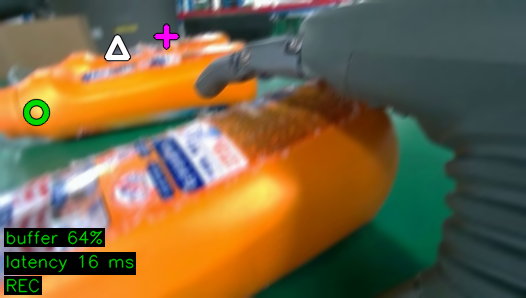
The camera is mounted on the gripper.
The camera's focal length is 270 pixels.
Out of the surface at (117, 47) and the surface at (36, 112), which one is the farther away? surface at (117, 47)
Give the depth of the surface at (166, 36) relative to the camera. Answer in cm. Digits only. 96.8
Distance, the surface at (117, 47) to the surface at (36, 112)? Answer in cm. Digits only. 79.6
